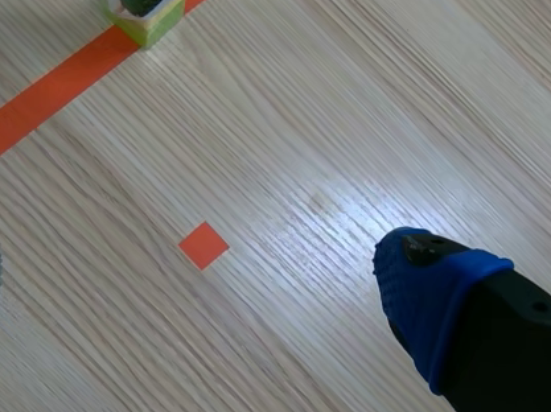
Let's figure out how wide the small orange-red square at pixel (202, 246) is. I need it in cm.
2.0cm
